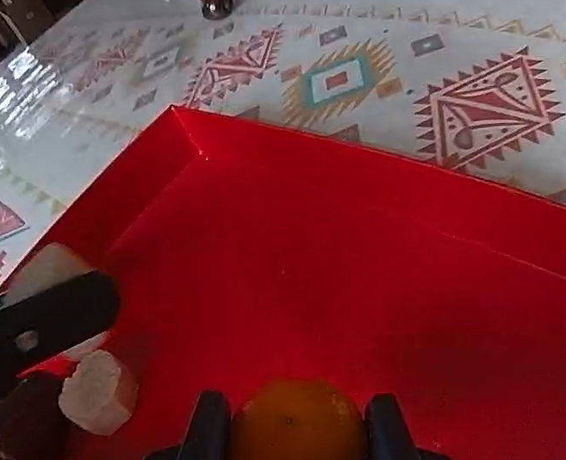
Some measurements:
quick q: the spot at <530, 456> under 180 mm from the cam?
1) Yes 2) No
1
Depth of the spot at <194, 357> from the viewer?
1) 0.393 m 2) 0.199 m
2
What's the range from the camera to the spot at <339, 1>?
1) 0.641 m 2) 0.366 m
2
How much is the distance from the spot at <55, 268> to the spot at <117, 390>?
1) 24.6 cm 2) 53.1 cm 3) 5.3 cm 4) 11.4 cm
3
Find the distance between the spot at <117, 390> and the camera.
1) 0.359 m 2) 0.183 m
2
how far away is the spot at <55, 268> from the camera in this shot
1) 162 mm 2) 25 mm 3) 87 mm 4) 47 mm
1
